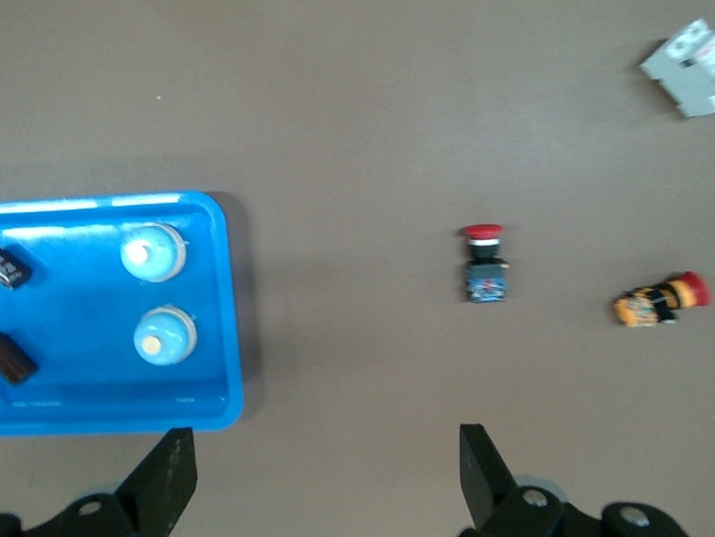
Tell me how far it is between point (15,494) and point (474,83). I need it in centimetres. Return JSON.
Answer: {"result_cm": 72.9}
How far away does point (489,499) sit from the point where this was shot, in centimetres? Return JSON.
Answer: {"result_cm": 11.4}
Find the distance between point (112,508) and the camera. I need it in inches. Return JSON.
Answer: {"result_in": 4.1}
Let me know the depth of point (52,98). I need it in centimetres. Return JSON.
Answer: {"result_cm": 48.5}
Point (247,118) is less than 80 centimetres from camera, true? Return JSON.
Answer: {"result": true}
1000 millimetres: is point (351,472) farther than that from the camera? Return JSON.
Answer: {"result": false}
